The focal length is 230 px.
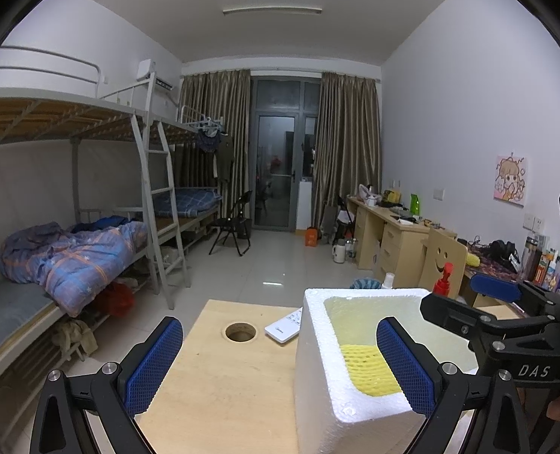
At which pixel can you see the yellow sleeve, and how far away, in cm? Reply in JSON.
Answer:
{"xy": [364, 368], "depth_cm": 19.1}

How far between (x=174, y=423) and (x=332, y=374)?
227 millimetres

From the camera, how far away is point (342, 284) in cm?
213.0

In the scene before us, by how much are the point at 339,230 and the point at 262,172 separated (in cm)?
154.2

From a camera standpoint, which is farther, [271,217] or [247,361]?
[271,217]

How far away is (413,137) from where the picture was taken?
2.233 meters

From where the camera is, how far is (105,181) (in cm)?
198.7

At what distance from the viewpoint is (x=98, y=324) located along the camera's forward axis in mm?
1056

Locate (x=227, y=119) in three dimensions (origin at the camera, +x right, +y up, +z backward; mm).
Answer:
(-802, 1680, -3268)

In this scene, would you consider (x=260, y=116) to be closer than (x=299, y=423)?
No

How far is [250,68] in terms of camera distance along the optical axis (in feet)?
10.208

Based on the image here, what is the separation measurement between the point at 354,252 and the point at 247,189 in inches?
73.49

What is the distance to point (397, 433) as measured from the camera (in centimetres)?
10.5

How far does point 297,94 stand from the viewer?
3.309m

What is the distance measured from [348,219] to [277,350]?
105.35 inches

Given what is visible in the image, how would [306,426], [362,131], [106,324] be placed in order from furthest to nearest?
[362,131]
[106,324]
[306,426]

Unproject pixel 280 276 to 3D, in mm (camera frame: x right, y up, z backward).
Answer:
(10, -488, -2265)

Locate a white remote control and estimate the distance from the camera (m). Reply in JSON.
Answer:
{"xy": [284, 325], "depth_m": 0.401}

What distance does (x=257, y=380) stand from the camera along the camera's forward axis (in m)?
0.285
